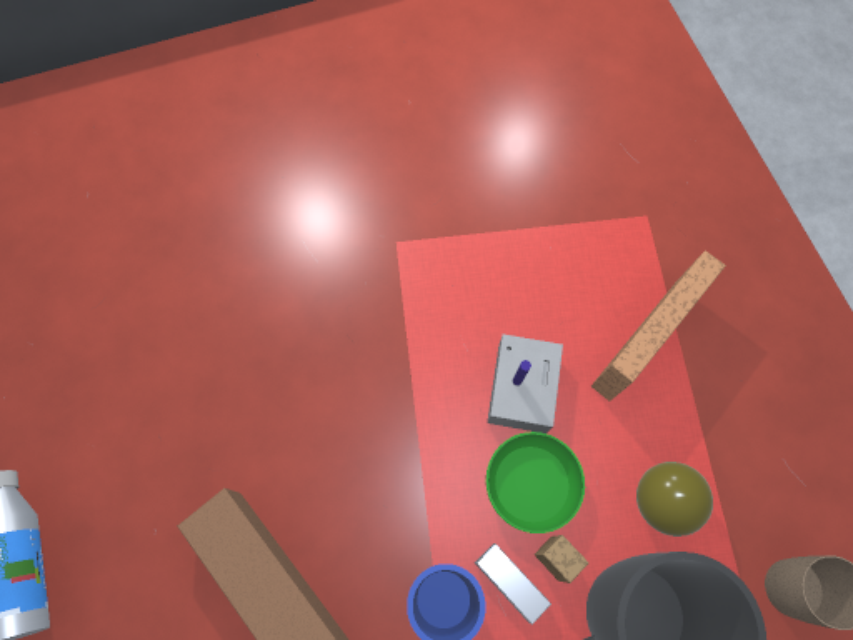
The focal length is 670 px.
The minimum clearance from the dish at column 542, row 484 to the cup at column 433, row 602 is 5.2 cm.
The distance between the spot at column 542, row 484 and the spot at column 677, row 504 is 11.0 cm.
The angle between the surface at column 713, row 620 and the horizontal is 87°.
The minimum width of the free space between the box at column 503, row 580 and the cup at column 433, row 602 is 1.2 cm.
